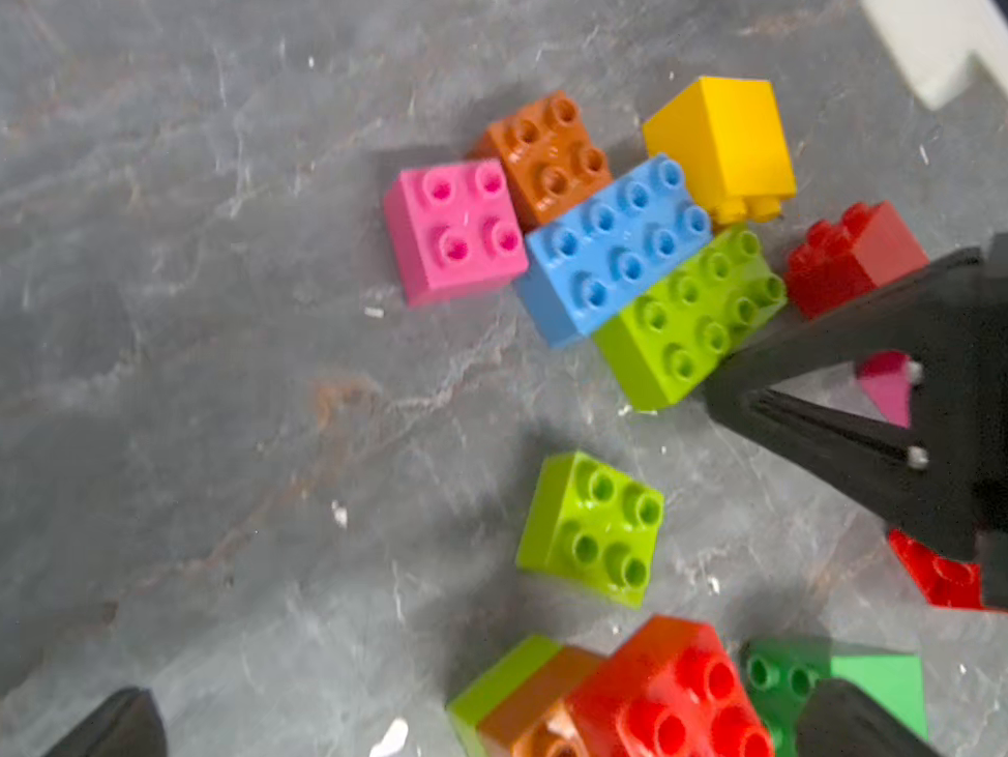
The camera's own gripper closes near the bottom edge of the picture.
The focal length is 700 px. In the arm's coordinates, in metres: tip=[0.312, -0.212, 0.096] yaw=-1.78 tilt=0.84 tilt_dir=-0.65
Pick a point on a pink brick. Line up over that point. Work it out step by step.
Pink brick: pixel (884, 387)
Spot straight below the gripper: (320, 653)
Error right in the image ≈ 0.207 m
Error up in the image ≈ 0.079 m
Image right, in the arm's axes = (cos(yaw), sin(yaw)) = (cos(-1.78), sin(-1.78)) = (-0.208, -0.978)
Image up, in the arm's axes = (-sin(yaw), cos(yaw)) = (0.978, -0.208)
Move = error right × image right + error up × image up = 0.207 × (-0.208, -0.978) + 0.079 × (0.978, -0.208) = (0.034, -0.219) m
Goal = tip + move = (0.312, -0.212) + (0.034, -0.219) = (0.346, -0.431) m
Distance to move = √(0.034² + (-0.219)²) = 0.222 m
Lined up before the move (within 0.02 m)? 0.222 ≥ 0.02, so no
